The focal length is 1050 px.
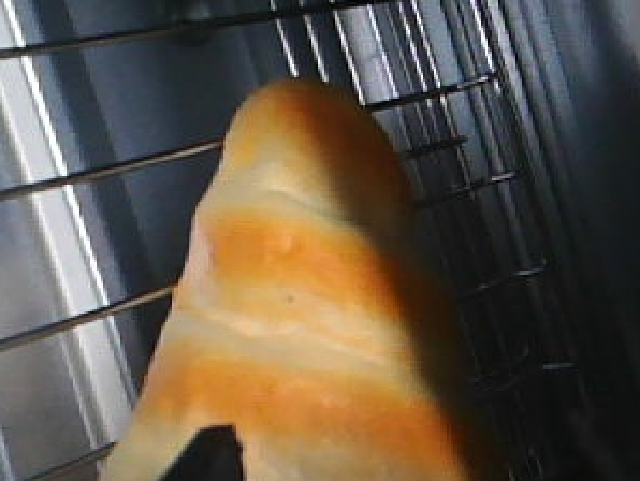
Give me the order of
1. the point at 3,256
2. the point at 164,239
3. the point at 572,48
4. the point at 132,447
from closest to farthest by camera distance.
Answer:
the point at 132,447, the point at 3,256, the point at 164,239, the point at 572,48

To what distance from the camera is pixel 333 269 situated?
0.580 ft

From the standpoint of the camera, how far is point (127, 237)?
238 mm

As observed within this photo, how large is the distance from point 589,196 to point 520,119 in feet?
0.109

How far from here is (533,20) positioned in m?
0.319

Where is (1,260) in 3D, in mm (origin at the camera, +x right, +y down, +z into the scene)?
(-63, 4, 217)

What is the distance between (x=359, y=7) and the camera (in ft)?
0.989

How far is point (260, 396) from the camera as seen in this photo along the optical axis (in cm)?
16.8

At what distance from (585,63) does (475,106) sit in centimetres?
3.6

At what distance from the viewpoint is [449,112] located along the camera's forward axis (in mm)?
315

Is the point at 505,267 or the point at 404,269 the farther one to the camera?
the point at 505,267

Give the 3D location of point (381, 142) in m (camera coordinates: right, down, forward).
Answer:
(0.012, -0.019, 0.199)

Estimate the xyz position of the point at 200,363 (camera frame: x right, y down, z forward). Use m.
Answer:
(-0.019, 0.020, 0.173)

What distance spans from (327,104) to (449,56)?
12.9 cm

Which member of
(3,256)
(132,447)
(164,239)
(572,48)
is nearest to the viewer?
(132,447)

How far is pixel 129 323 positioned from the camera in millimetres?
233

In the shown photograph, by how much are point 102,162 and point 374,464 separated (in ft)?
0.347

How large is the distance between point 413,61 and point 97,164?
113 millimetres

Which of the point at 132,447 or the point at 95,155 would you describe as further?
the point at 95,155

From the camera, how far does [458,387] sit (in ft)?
0.585

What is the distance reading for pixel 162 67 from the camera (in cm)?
25.6

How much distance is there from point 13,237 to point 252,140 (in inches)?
2.23

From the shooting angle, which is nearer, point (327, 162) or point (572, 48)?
point (327, 162)
